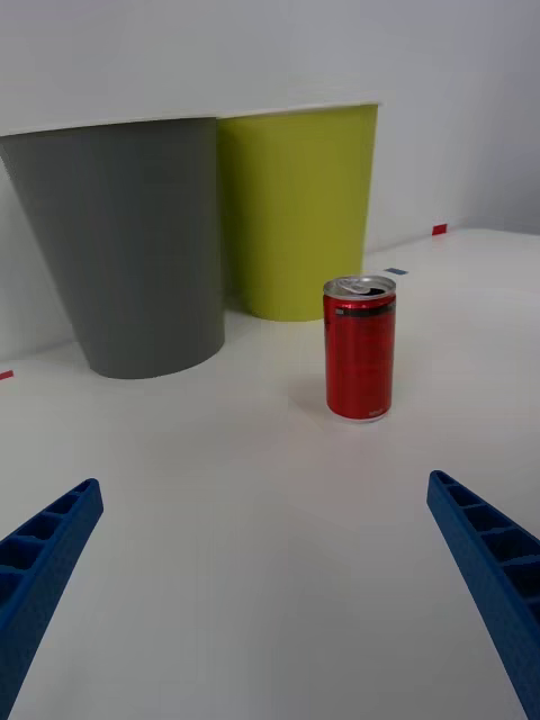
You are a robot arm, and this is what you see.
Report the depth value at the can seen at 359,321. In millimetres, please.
305 mm
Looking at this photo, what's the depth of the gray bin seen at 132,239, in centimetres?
37.5 cm
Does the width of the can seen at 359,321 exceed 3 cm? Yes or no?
yes
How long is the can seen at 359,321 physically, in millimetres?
111 mm
